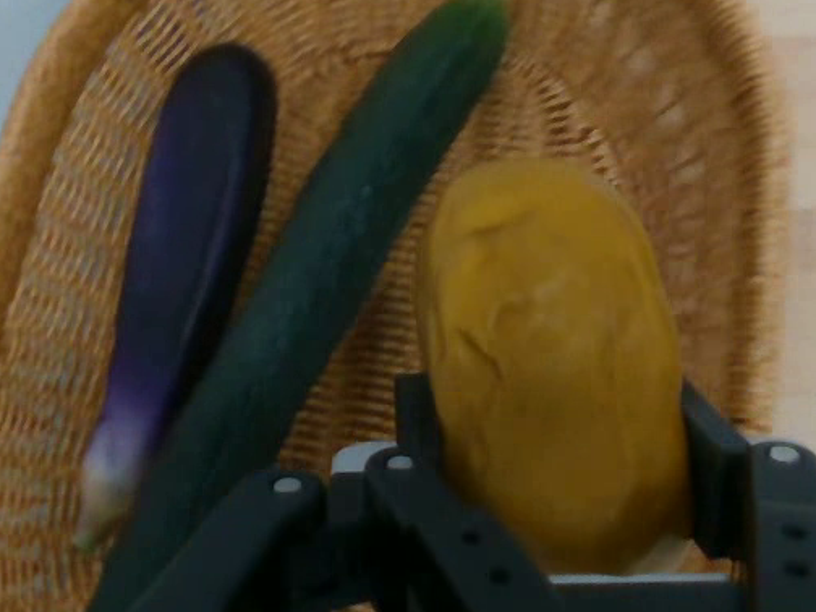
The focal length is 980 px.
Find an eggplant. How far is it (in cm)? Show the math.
Position in the image: (182, 250)
Endpoints: (120, 519), (238, 46)
Size in the image = √((238 − 120)² + (519 − 46)²) = 487 px
Real size ≈ 18.9 cm
Distance = focal length × real size / size in the image = 980 × 18.9 / 487 = 38.0 cm
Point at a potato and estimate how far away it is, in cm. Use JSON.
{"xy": [554, 355], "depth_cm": 16.0}
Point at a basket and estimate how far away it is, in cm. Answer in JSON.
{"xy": [627, 55], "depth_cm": 36.5}
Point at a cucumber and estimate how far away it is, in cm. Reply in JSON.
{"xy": [335, 250], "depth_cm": 34.2}
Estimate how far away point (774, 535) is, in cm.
11.8
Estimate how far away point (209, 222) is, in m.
0.368
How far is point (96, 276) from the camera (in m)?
0.387
